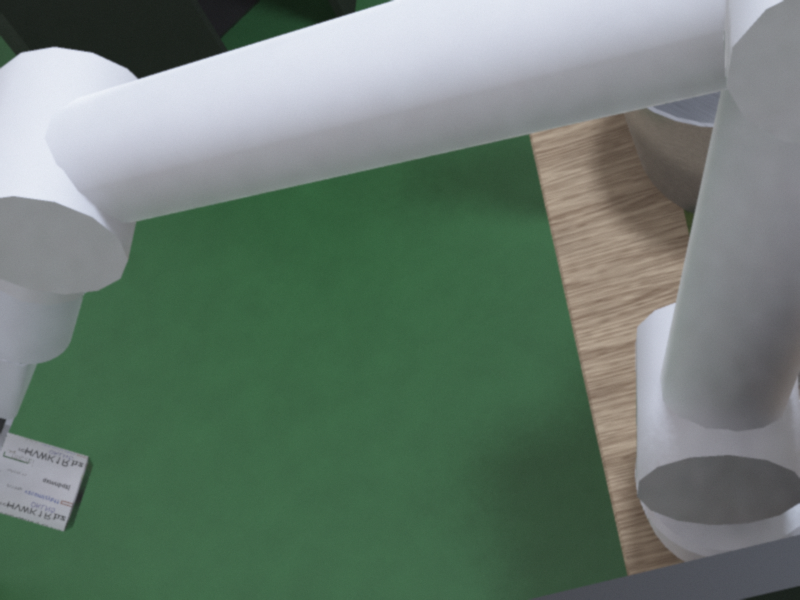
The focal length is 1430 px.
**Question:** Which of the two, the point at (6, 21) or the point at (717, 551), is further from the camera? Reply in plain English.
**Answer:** It's the point at (6, 21).

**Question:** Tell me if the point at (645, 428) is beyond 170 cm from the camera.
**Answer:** no

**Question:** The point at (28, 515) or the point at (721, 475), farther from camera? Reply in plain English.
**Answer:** The point at (28, 515).

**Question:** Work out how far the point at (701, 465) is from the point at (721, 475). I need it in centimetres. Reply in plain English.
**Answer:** It comes to 1.7 cm.

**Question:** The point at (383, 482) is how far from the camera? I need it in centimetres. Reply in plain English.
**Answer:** I'd say 195.6 cm.

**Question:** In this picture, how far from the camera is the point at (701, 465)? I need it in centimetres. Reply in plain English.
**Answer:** About 77.5 cm.

